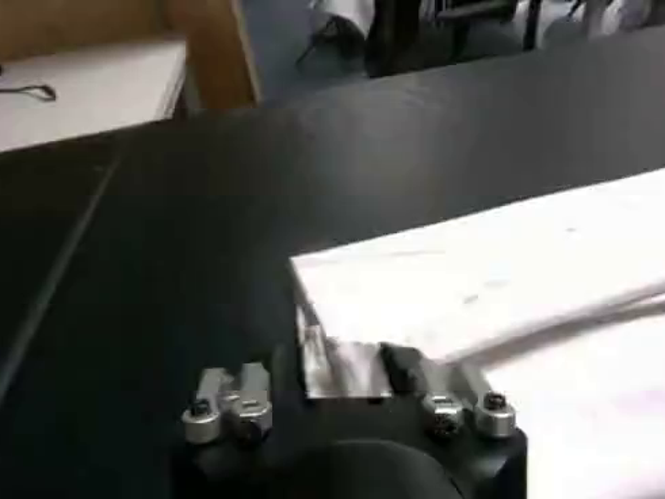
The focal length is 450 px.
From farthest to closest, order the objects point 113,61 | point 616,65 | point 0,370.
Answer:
1. point 113,61
2. point 616,65
3. point 0,370

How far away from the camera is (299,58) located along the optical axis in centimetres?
347.6

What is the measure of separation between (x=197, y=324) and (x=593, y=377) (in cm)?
24.0

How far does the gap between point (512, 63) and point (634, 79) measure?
0.140m

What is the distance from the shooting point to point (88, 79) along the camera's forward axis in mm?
857

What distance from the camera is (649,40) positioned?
0.568 metres

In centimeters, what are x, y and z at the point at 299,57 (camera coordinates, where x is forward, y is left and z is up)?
(350.4, 26.1, 150.9)

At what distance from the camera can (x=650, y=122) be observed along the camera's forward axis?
1.392 ft

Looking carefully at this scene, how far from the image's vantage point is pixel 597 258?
0.927 ft

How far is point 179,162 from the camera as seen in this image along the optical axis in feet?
1.645

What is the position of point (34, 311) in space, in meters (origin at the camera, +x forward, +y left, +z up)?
(0.340, 0.235, -0.049)

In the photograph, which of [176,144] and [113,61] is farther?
[113,61]

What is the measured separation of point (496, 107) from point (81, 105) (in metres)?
0.660

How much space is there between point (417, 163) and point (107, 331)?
0.305m

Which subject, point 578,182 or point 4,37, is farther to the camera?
point 4,37

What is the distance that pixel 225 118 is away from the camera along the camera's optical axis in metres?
0.576

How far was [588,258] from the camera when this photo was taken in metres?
0.284

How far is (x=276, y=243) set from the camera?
1.207ft

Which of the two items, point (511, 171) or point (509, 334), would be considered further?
point (511, 171)

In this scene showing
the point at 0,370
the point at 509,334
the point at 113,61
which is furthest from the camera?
the point at 113,61

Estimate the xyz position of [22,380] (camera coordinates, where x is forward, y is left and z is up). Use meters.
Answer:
(0.290, 0.209, -0.088)

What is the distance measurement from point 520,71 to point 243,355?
0.488 meters

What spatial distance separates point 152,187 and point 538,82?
452 mm
